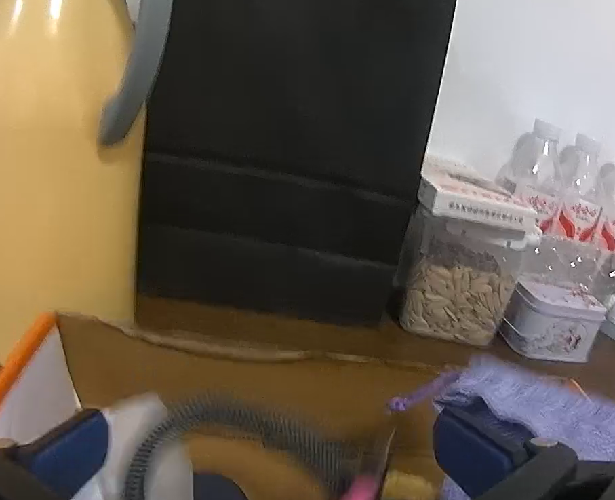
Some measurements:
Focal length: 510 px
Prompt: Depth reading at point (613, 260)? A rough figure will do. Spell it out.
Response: Fifty-three centimetres

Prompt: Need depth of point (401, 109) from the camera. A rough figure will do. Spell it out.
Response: Forty centimetres

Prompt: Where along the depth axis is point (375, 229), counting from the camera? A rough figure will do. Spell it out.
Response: Forty-four centimetres

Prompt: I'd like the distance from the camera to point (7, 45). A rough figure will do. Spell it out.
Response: Twenty-four centimetres

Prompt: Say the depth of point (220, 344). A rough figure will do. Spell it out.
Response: Twenty-seven centimetres

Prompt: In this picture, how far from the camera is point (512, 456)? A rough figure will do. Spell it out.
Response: Ten centimetres

